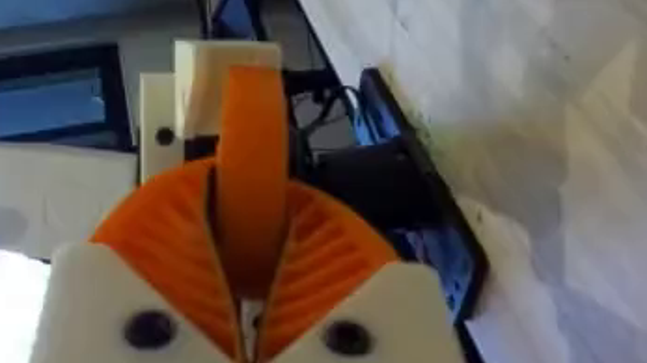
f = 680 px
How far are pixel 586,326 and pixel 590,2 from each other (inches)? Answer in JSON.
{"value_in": 6.0}

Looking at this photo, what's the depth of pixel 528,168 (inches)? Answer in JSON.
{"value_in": 14.7}

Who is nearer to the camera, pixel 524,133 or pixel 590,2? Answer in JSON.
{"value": "pixel 590,2"}

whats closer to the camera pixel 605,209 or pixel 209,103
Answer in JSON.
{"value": "pixel 209,103"}

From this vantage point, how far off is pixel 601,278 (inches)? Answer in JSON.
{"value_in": 13.0}

